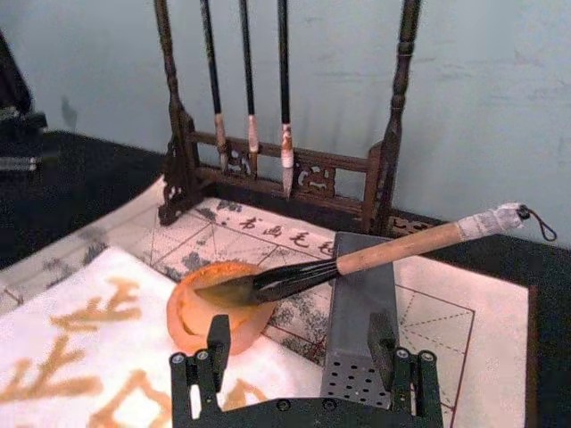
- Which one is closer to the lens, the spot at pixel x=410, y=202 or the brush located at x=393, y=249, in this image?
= brush located at x=393, y=249
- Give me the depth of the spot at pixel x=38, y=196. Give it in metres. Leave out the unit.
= 0.540
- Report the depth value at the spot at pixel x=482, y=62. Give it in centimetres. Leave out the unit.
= 34.0
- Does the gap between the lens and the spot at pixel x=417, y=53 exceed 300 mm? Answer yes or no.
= yes
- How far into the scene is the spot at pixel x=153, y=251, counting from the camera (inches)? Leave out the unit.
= 15.8
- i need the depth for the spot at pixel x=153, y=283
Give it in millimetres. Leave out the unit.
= 348
